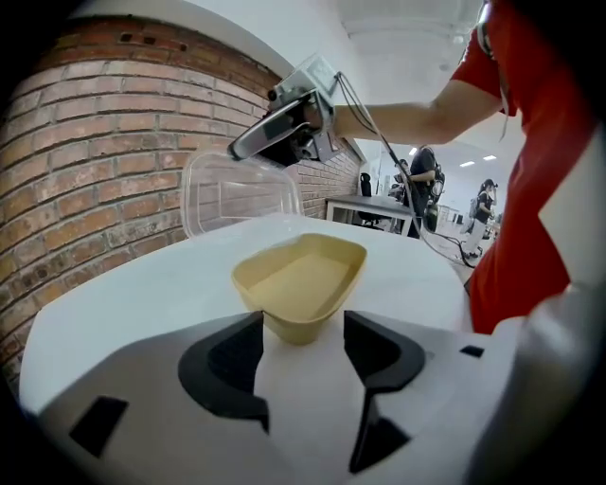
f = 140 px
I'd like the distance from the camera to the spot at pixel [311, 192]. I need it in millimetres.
about 1085 millimetres
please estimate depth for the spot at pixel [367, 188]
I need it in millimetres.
about 2392 millimetres
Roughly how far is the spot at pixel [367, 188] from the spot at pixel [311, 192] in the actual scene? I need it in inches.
about 71.5 inches
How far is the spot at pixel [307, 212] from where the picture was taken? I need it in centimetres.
about 109.8 centimetres
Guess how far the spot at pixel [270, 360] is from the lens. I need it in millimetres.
about 103 millimetres
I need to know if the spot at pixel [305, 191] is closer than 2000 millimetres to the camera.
yes
